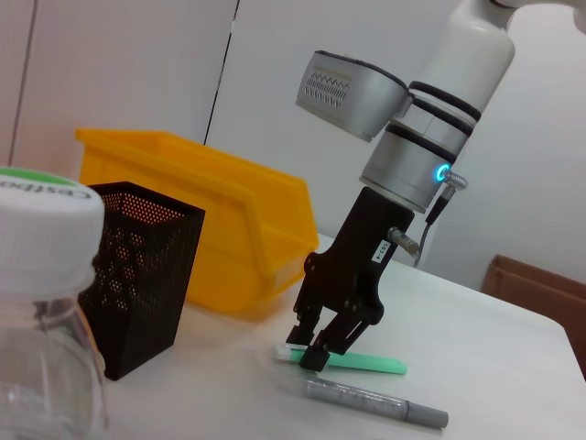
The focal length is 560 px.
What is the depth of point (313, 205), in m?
0.886
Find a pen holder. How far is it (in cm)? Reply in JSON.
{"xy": [138, 276], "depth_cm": 34.5}
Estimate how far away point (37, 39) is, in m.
0.525
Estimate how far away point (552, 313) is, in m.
2.208
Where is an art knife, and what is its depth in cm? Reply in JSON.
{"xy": [366, 363], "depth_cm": 46.7}
